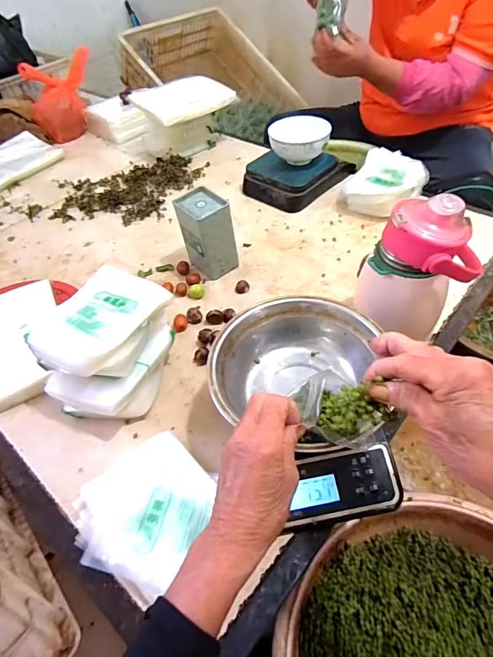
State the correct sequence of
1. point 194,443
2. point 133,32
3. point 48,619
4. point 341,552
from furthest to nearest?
point 133,32
point 341,552
point 194,443
point 48,619

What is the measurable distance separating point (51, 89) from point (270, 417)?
1.217 m

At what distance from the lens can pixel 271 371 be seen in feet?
1.544

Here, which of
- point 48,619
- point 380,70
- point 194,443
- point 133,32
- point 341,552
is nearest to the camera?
point 48,619

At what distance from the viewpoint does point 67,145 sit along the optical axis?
105.3 centimetres

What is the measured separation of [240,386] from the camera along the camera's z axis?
1.463ft

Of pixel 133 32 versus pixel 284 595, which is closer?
pixel 284 595

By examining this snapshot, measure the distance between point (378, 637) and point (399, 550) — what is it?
10.8cm

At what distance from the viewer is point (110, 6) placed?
1681 millimetres

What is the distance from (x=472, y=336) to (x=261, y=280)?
747 millimetres

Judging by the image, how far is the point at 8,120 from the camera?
45.41 inches

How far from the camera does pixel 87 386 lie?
451 mm

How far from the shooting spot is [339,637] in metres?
0.472

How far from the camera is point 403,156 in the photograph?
0.768 meters

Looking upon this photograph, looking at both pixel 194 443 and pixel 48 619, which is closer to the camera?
pixel 48 619

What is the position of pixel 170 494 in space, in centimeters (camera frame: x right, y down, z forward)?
(-7.9, 17.4, 41.6)

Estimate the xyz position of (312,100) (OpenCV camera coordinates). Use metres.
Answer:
(0.250, -0.868, 1.507)

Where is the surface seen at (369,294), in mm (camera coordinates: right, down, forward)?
(159, -45, 515)

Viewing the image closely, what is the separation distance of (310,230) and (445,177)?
0.503m

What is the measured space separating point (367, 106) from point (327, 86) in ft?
1.529

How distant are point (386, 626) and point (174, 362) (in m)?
0.426

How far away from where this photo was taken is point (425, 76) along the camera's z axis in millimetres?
845

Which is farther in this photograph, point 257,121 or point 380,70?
point 257,121
